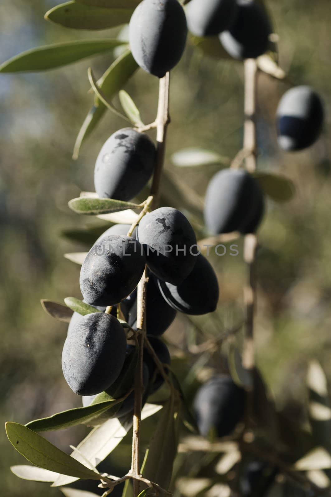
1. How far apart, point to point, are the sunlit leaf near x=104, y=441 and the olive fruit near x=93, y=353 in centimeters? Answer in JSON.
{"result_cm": 3.3}
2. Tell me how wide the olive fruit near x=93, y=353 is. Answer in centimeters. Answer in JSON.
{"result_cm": 1.5}
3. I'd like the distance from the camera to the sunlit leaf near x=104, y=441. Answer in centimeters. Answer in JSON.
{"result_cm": 17.8}
